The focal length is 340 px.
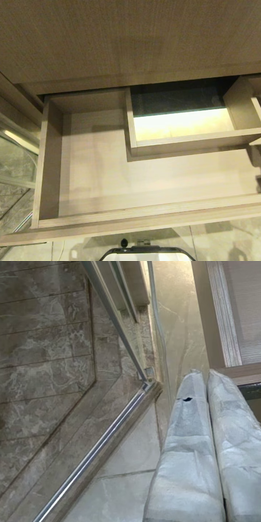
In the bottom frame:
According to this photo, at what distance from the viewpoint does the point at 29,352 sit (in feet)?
2.50

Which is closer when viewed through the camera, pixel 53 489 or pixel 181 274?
pixel 53 489

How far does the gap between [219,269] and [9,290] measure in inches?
24.23

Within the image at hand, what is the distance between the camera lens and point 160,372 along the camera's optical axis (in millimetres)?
696

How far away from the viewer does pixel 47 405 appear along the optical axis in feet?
2.36

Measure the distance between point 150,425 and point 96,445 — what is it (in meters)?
0.11

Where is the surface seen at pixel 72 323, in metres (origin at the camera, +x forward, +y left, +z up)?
(0.769, 0.125, 0.148)

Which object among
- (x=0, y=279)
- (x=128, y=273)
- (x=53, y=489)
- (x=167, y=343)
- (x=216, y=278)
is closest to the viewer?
(x=216, y=278)

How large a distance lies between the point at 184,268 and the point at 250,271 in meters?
0.33

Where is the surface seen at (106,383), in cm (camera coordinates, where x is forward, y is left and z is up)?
(71.2, 4.8, 1.5)

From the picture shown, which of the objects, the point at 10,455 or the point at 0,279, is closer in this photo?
the point at 10,455

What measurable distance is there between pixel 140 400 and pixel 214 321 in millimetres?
358

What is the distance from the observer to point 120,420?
0.67 m

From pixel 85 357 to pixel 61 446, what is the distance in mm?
191

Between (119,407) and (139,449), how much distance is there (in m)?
0.10

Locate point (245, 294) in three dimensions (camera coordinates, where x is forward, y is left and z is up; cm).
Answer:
(45.7, -15.9, 13.4)

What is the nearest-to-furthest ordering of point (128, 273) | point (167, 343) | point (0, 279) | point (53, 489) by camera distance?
point (128, 273) → point (53, 489) → point (167, 343) → point (0, 279)

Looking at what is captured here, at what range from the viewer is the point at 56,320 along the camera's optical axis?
77.7cm

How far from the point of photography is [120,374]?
704mm

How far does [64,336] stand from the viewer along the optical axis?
2.499ft

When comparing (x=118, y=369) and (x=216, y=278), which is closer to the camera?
(x=216, y=278)

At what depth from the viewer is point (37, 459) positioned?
2.265ft

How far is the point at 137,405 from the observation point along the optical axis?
2.203 ft
